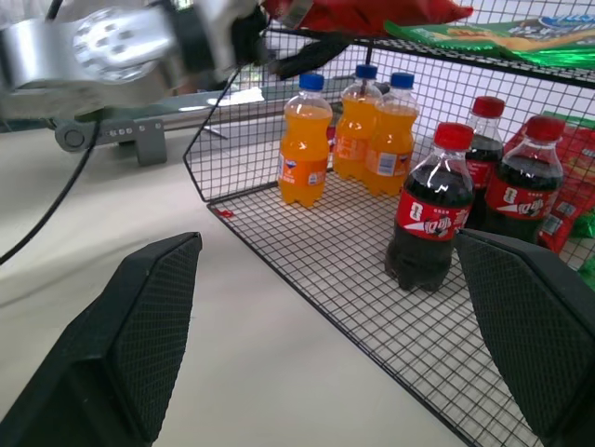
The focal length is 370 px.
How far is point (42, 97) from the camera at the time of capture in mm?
227

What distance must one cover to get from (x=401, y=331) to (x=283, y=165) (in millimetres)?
235

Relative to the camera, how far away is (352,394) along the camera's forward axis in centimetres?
25.4

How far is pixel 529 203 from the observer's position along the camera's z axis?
34.9cm

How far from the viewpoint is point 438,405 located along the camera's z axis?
0.251m

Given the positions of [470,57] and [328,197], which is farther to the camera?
[328,197]

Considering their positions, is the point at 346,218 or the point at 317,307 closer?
the point at 317,307

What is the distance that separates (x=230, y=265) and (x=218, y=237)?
0.051m

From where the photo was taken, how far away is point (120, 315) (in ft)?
0.203

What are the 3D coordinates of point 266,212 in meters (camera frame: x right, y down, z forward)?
(-0.033, -0.011, 0.453)

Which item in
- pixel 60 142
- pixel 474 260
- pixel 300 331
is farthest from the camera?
pixel 60 142

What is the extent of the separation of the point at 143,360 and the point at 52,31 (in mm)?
239

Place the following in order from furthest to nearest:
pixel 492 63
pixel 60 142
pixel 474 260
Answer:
pixel 60 142 > pixel 492 63 > pixel 474 260

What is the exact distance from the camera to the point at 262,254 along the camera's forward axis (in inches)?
15.00

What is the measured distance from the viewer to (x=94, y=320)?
61 mm

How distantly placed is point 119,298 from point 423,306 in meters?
0.316

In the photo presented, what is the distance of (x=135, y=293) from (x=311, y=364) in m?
0.231

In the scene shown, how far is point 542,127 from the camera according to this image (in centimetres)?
33.2

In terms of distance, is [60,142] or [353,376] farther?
[60,142]

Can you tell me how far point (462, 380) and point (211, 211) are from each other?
0.312 meters

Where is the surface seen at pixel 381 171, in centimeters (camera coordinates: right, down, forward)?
(11.5, -6.5, 47.9)

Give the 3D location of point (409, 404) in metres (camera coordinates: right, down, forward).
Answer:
(0.080, 0.126, 0.250)

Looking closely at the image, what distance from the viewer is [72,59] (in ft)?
0.724
